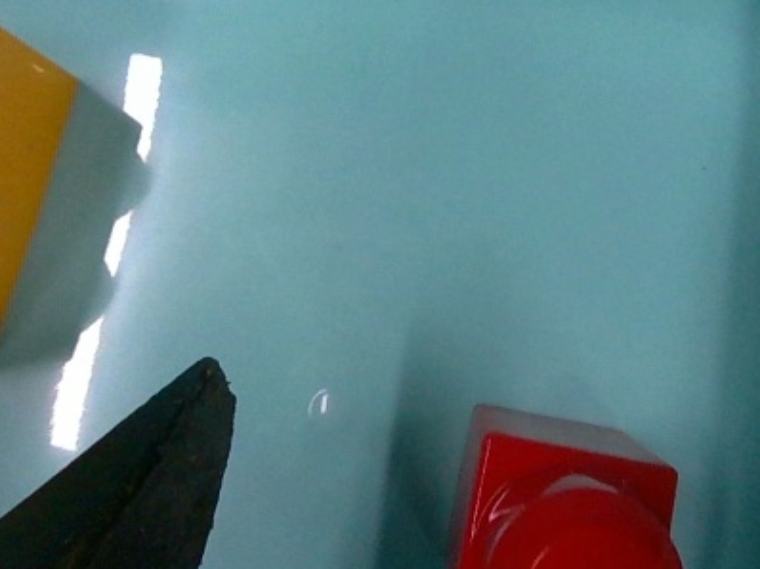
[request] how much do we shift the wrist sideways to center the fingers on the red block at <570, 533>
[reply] right 0.3 cm
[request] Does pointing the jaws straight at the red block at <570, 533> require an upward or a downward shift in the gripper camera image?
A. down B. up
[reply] A.
